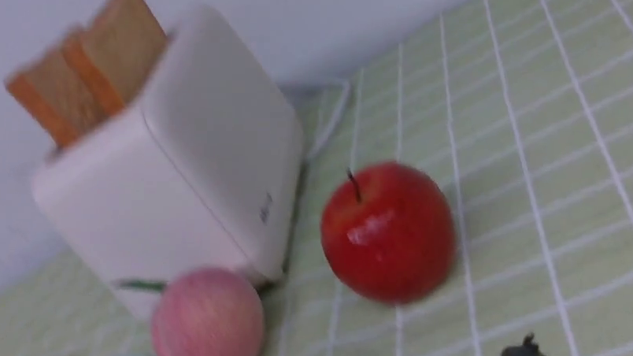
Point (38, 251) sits 1.006 m from the camera.
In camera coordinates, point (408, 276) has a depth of 0.408 m.
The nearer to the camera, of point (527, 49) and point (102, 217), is point (102, 217).
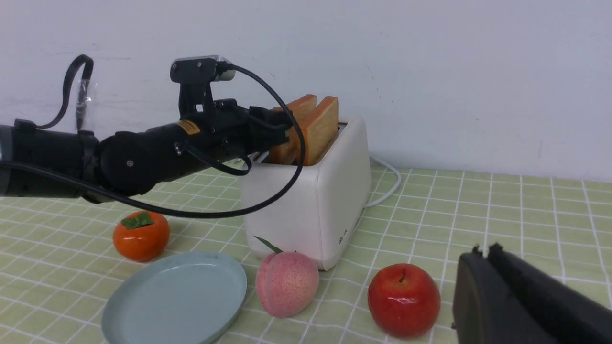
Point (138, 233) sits 0.656 m from the camera.
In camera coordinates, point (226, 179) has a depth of 0.902 m.
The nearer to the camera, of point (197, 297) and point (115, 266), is point (197, 297).
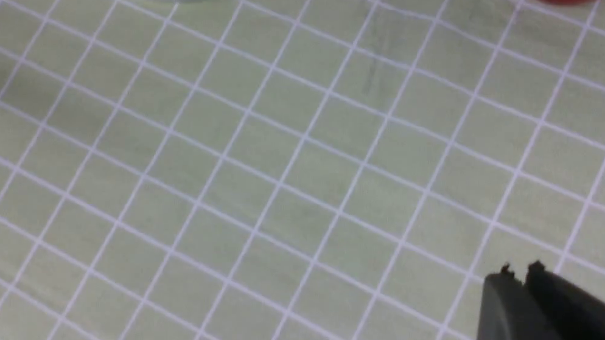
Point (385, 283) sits 0.369 m from the camera.
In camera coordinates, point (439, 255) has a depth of 0.368 m.
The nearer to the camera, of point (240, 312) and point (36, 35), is point (240, 312).
